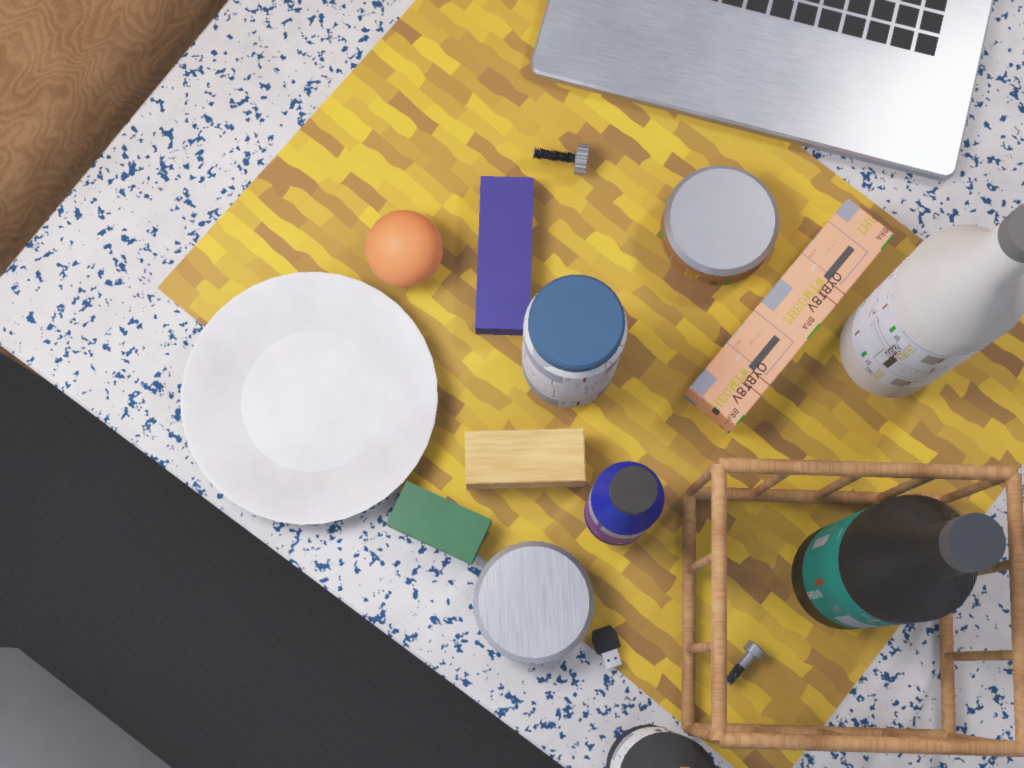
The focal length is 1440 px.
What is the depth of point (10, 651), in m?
1.69
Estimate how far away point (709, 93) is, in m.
1.10
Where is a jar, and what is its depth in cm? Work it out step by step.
Position in the image: (572, 340)
Endpoints: (524, 324), (619, 356)
Size in pixels = sqrt((619 - 524)^2 + (356 - 324)^2) = 100 px
Actual size: about 6.6 cm
Distance = focal length * actual size / size in pixels = 1440 * 6.6 / 100 = 95.0 cm
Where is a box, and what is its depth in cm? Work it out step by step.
Position in the image: (788, 316)
Endpoints: (706, 414), (870, 215)
Size in pixels = sqrt((870 - 706)^2 + (414 - 215)^2) = 258 px
Actual size: about 19.0 cm
Distance = focal length * actual size / size in pixels = 1440 * 19.0 / 258 = 106.0 cm
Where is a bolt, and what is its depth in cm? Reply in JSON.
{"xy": [566, 157], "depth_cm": 108.8}
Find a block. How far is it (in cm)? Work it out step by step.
Position in the image: (439, 522)
Endpoints: (396, 503), (482, 542)
Size in pixels = sqrt((482 - 396)^2 + (542 - 503)^2) = 94 px
Actual size: about 6.7 cm
Distance = focal length * actual size / size in pixels = 1440 * 6.7 / 94 = 102.6 cm
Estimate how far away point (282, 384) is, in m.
1.06
